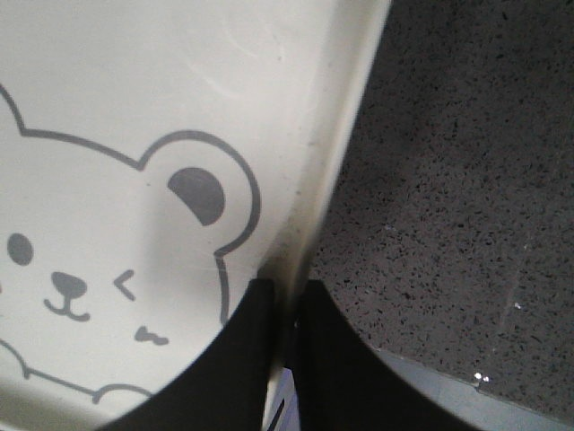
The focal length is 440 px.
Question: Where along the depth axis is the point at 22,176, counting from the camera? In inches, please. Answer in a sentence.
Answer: Its depth is about 5.1 inches.

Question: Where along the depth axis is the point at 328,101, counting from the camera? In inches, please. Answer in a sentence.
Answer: Its depth is about 4.6 inches.

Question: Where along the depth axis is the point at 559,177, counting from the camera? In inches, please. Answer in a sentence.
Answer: Its depth is about 9.1 inches.

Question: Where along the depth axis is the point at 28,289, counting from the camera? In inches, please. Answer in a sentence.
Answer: Its depth is about 5.3 inches.

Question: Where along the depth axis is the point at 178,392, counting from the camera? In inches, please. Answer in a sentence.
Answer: Its depth is about 2.6 inches.

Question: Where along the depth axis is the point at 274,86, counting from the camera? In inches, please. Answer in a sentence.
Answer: Its depth is about 4.5 inches.

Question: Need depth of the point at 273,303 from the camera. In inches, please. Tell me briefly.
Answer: Close to 4.0 inches.

